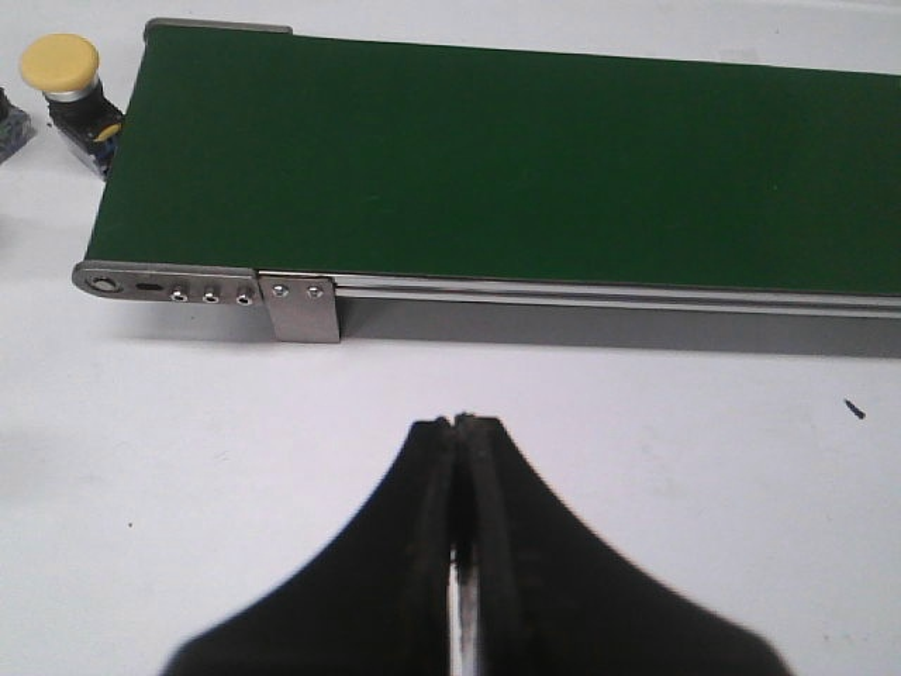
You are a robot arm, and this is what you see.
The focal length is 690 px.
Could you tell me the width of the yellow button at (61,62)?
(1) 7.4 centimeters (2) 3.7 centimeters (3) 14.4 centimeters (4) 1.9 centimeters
(2)

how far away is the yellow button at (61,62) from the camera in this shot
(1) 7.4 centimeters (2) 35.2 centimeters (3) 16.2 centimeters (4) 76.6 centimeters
(2)

